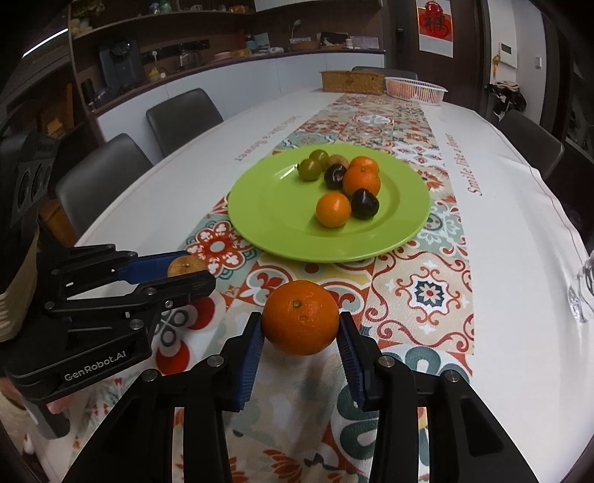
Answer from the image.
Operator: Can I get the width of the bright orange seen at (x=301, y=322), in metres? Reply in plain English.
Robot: The bright orange seen at (x=301, y=322) measures 0.037 metres across.
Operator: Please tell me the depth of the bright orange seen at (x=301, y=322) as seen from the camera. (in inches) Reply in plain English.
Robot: From where the picture was taken, the bright orange seen at (x=301, y=322) is about 3.9 inches away.
